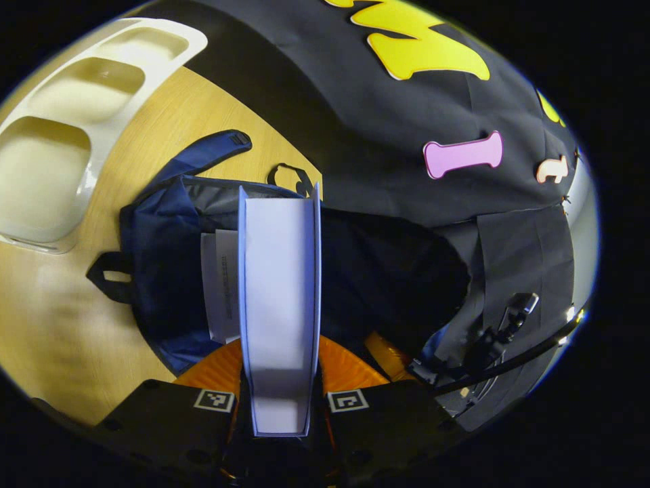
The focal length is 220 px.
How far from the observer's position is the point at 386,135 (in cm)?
47.0

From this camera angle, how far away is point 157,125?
0.196m

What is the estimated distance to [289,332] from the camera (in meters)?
0.099

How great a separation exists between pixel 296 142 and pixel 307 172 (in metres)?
0.113

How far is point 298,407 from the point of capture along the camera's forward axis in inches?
3.82

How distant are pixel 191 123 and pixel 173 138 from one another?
59 mm

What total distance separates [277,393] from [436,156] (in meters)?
0.649

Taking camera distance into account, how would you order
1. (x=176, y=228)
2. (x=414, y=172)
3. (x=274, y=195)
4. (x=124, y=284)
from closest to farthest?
(x=124, y=284)
(x=176, y=228)
(x=274, y=195)
(x=414, y=172)

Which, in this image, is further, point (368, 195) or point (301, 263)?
point (368, 195)

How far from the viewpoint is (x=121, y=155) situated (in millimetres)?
152

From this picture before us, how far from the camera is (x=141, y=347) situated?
16.2 cm

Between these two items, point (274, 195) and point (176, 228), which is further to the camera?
point (274, 195)

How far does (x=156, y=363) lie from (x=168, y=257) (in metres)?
0.173

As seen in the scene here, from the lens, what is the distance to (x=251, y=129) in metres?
0.401

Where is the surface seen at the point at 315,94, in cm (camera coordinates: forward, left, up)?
(35.5, 0.2, 36.2)

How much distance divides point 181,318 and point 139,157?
24.9 centimetres

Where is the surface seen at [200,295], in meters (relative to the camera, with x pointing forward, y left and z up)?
(0.234, 0.158, -0.077)

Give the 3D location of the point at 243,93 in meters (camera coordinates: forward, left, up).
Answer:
(0.344, 0.161, 0.388)

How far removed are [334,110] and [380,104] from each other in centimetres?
10.7

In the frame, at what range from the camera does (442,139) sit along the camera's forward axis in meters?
0.443

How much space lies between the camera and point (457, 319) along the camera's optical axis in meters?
0.733

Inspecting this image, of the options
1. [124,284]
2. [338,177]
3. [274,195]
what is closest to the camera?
[124,284]
